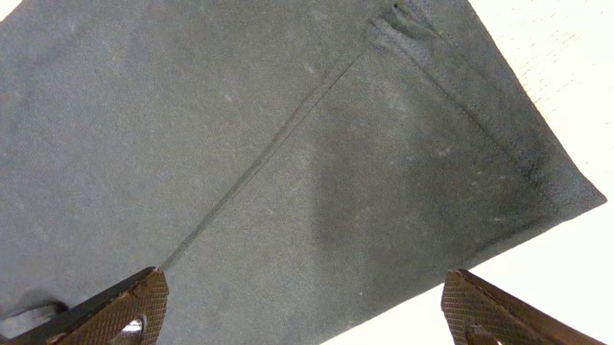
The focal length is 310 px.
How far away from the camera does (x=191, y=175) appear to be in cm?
23.5

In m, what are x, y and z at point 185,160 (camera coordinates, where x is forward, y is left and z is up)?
(0.233, 0.089, 0.008)

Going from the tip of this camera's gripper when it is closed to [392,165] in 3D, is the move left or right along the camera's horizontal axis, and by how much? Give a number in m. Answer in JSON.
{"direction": "right", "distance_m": 0.055}

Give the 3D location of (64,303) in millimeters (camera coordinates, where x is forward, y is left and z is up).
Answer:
(318, 247, -137)

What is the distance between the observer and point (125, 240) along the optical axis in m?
0.27

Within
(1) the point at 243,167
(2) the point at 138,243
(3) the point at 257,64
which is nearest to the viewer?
(3) the point at 257,64

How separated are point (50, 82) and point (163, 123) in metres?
0.11

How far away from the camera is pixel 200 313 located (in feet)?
0.88

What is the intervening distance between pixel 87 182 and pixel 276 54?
0.20 m

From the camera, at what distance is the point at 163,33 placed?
0.21 meters

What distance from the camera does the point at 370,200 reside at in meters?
0.20

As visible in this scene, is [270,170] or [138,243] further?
[138,243]

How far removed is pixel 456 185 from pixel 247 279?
16.6 cm

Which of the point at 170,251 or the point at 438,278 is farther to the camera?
the point at 170,251

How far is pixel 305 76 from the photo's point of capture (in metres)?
0.19

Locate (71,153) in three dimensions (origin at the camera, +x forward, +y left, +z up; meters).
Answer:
(0.265, 0.200, 0.015)

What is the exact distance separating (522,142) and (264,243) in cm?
17.6

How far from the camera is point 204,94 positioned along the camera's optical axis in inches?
8.48

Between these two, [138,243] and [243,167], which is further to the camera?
[138,243]

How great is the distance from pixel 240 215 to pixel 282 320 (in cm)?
9.1

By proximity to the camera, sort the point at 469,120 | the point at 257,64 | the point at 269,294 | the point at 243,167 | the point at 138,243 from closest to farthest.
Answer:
the point at 469,120 → the point at 257,64 → the point at 243,167 → the point at 269,294 → the point at 138,243

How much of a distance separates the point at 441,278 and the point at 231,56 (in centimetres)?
19.9

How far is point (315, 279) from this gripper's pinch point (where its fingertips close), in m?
0.14

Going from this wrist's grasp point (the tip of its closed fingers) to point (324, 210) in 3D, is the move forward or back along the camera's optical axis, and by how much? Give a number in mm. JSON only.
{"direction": "forward", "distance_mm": 116}

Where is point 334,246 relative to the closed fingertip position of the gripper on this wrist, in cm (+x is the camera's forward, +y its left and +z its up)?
(12.1, -2.1, -1.7)

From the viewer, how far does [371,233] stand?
20.6cm

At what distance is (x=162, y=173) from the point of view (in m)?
0.24
